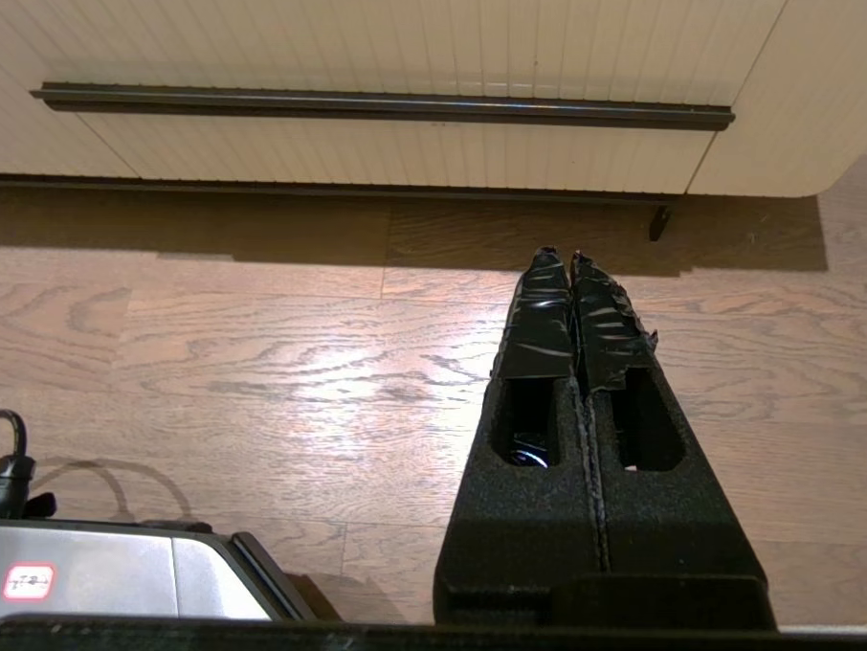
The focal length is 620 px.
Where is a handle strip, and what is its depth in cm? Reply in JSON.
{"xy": [383, 106], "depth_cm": 52.9}
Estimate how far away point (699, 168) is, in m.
0.623
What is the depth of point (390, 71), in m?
0.505
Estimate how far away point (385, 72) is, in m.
0.506
